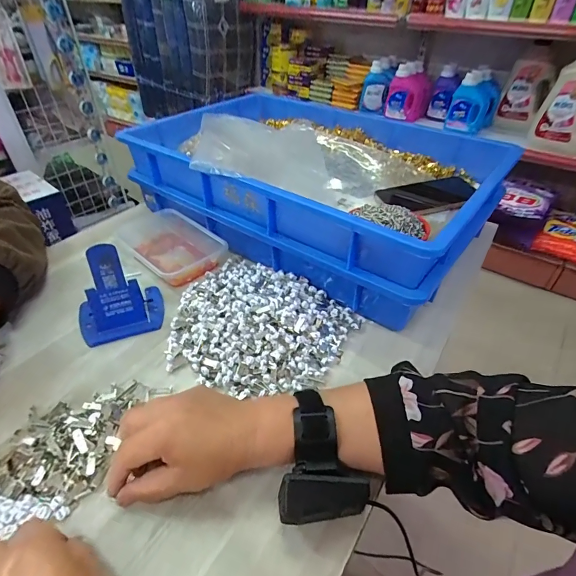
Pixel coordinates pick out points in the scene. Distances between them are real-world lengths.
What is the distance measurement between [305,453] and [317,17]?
1.841 metres

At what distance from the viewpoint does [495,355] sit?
4.706 feet

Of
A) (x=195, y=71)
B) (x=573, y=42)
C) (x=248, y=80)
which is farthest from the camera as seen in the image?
(x=248, y=80)

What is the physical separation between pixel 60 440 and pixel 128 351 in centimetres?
11.6

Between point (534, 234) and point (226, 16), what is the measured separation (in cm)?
189.6

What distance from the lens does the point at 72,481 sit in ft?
1.041

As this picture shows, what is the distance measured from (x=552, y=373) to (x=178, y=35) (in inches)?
91.98

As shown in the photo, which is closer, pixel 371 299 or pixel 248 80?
pixel 371 299

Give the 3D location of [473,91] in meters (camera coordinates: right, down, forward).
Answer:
(0.658, -0.695, 1.312)

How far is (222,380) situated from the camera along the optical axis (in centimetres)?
39.7

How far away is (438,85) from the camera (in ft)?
4.643

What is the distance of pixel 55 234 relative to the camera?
1.264 meters

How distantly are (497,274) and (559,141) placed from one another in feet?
1.731

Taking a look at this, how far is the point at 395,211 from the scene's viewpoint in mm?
443

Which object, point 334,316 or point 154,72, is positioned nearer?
point 334,316

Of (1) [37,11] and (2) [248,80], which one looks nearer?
(1) [37,11]

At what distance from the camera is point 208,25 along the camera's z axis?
75.47 inches

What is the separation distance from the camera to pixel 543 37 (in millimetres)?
1013

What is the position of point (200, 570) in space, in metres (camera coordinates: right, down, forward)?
(-0.066, 0.215, 0.281)

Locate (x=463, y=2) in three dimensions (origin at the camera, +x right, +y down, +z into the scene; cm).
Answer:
(47.4, -77.1, 99.9)

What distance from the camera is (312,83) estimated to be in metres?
1.929

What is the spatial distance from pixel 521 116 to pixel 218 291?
1431mm

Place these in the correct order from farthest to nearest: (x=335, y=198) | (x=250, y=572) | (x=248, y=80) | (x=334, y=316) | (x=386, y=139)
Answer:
1. (x=248, y=80)
2. (x=386, y=139)
3. (x=335, y=198)
4. (x=334, y=316)
5. (x=250, y=572)
